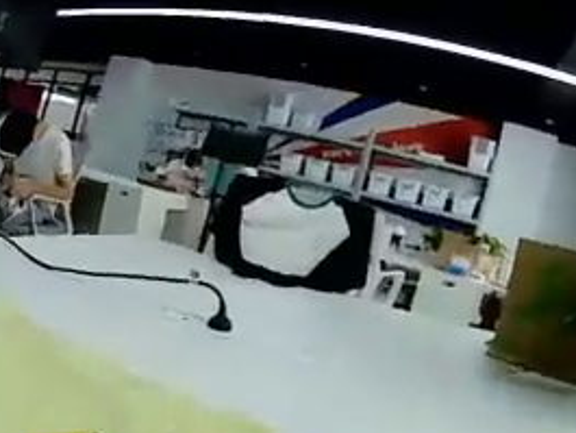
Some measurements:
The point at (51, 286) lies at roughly 24.9 inches from the camera.
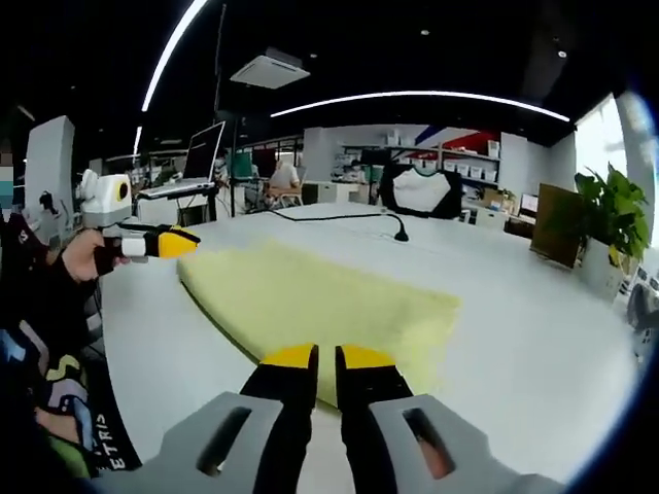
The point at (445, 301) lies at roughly 10.1 inches from the camera.
